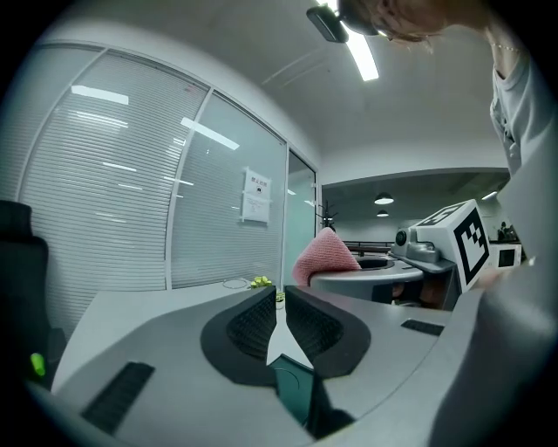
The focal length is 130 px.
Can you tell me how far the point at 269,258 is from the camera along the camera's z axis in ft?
4.176

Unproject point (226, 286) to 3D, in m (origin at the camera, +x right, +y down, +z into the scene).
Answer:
(-0.343, 0.423, 0.795)

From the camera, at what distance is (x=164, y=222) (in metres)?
0.619

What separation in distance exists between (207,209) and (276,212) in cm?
70.5

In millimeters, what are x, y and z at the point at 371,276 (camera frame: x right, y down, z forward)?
(77, 44, 91)

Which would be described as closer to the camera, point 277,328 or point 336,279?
point 336,279

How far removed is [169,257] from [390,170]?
2.751 m

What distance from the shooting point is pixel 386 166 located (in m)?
1.632

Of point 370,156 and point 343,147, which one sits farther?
point 343,147

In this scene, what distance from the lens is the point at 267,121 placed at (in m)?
1.239

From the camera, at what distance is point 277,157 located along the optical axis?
54.37 inches

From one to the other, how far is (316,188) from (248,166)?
146.0 centimetres

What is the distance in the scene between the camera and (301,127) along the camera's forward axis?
1.846m

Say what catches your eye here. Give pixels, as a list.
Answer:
- box (292, 395)

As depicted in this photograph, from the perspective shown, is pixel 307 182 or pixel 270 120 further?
pixel 307 182

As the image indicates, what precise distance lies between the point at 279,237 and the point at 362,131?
243.3cm

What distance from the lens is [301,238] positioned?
184.7 centimetres

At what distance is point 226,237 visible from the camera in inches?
36.81
